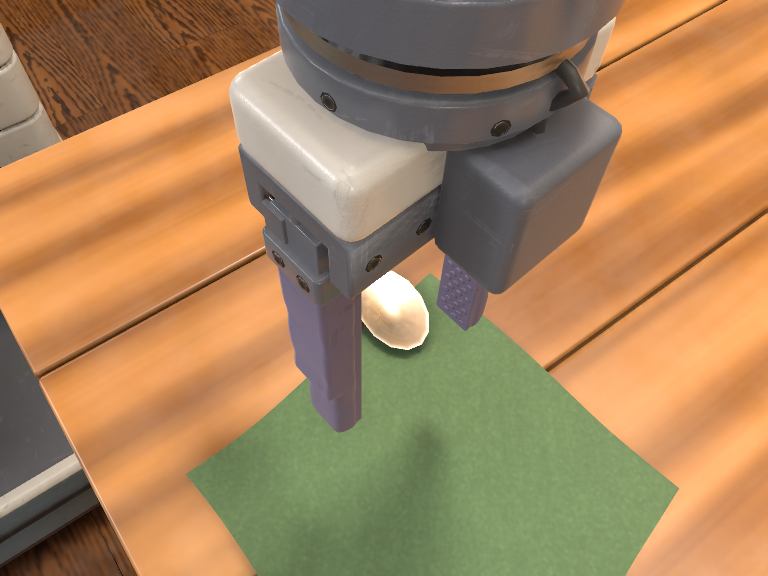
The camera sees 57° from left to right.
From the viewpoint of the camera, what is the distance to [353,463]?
33.5 centimetres

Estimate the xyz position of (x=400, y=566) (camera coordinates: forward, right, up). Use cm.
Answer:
(31.1, 0.7, -12.3)

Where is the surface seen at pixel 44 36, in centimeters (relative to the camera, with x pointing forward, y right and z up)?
(166.7, -80.6, 59.7)

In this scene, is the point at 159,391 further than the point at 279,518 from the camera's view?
Yes

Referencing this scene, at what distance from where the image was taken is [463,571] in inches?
12.22

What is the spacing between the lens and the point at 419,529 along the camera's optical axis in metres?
0.32

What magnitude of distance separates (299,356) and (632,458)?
0.653 ft

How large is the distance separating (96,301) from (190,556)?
0.15 meters

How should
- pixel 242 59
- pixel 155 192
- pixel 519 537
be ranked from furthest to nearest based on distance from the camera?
pixel 242 59, pixel 155 192, pixel 519 537

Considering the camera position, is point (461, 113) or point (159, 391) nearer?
point (461, 113)

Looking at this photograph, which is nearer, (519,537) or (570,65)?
(570,65)

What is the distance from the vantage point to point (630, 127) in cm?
46.2

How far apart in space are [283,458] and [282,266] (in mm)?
187

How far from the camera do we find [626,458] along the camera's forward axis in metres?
0.34

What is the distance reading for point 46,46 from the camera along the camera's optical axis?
64.87 inches

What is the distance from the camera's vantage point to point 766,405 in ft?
1.17

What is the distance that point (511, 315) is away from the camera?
38.3 cm

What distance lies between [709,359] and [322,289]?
28.1 cm

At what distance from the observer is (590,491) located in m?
0.33

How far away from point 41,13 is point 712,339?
1.81 metres

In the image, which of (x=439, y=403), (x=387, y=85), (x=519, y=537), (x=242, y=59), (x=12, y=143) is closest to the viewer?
(x=387, y=85)

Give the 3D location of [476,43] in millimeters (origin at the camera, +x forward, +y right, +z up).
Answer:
(106, 14, 37)

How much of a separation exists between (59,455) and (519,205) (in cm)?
91.0
